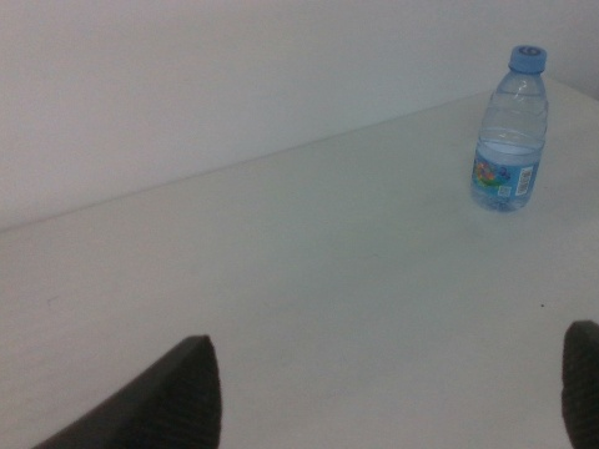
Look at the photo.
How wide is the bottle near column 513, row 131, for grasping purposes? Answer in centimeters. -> My estimate is 6.1 centimeters.
